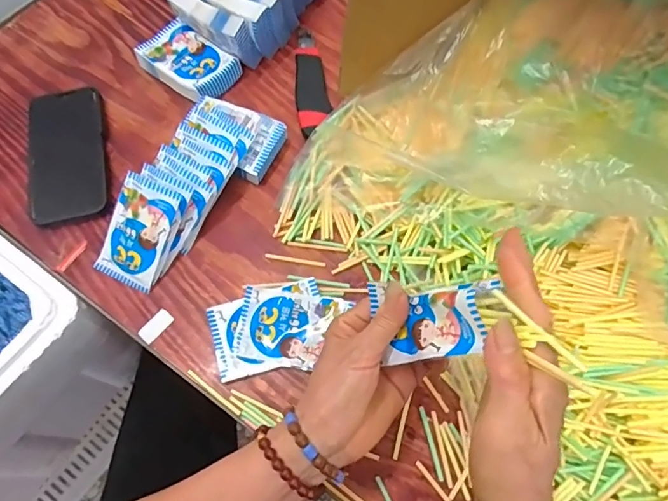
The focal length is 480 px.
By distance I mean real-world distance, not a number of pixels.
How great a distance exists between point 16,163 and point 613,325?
0.620 metres

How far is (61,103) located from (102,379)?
318 mm

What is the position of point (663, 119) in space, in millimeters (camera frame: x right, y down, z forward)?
(283, -112, 414)

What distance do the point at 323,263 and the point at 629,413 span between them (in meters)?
0.298

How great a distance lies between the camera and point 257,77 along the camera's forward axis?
584mm

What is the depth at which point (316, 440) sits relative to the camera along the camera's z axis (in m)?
0.309

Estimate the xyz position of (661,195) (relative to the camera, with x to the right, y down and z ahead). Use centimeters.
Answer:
(21.3, -3.6, 31.3)

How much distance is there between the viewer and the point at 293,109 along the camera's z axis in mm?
561

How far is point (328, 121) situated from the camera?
521 mm

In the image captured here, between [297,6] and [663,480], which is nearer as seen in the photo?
[663,480]

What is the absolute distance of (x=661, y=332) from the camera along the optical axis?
0.397 m

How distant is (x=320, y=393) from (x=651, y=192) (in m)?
0.255

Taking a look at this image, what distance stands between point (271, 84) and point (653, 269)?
44.2 centimetres

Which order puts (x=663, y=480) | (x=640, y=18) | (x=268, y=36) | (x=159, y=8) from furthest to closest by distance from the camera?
(x=159, y=8) > (x=268, y=36) > (x=640, y=18) > (x=663, y=480)

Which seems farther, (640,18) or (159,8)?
(159,8)

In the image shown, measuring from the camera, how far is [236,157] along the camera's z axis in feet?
1.619

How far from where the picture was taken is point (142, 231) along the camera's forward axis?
1.524 feet

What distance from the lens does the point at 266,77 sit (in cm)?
58.4

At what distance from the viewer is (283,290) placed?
18.07 inches

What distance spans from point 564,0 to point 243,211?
1.212 ft

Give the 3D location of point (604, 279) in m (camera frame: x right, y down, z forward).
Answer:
(0.238, 0.025, 0.422)

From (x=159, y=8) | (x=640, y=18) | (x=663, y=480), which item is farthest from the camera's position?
(x=159, y=8)

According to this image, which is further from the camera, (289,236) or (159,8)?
(159,8)
